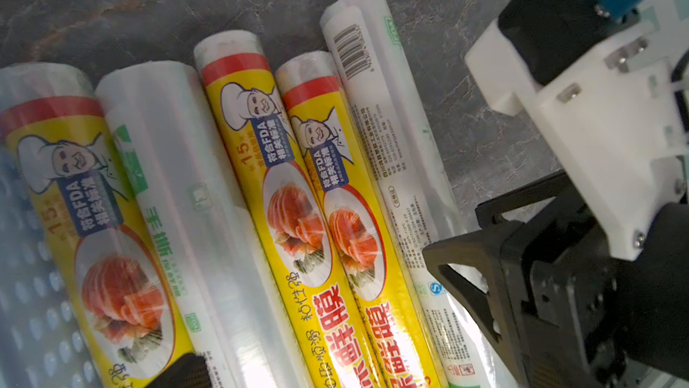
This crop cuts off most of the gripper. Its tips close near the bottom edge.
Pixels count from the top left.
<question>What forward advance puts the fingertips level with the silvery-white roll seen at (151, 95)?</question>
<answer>~103 mm.</answer>
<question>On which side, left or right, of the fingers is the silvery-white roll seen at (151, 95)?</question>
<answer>Left.</answer>
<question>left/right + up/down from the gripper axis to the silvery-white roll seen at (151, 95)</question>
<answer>104 mm to the left, 49 mm up.</answer>
